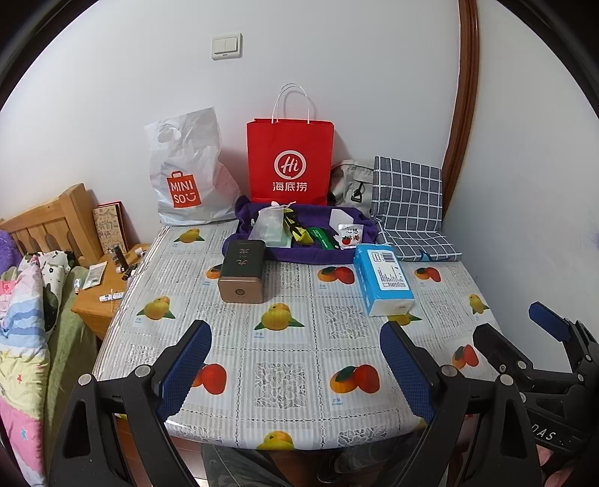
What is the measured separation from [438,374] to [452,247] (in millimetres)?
668

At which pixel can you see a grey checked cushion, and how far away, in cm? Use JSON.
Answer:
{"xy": [408, 210], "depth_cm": 62.3}

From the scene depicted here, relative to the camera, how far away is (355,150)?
68.2 cm

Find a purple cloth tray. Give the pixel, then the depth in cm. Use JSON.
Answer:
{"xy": [326, 255], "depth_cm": 51.6}

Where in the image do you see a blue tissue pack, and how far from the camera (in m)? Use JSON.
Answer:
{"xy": [384, 279], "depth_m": 0.421}

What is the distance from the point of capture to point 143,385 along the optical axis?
0.060 meters

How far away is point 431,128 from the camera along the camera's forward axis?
0.619m

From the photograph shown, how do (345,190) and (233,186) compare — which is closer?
(233,186)

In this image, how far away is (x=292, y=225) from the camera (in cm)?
54.2

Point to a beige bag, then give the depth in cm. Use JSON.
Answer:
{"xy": [352, 184], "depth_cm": 64.9}

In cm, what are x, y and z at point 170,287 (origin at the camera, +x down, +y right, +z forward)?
(5.8, -27.2, 44.8)

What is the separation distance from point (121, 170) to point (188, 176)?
430 millimetres

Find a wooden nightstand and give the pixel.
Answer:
(93, 308)

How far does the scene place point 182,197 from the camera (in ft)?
1.740

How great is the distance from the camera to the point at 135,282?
44.4 cm

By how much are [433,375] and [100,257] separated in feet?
3.700

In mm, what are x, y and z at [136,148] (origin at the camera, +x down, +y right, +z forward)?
(-388, -555, 588)

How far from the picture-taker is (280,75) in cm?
50.9

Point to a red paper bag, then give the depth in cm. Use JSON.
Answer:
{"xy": [289, 161], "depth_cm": 57.9}

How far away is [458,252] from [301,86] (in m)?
0.674

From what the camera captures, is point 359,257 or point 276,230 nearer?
point 359,257

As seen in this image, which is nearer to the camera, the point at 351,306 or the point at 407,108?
the point at 351,306

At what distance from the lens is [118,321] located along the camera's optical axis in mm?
361
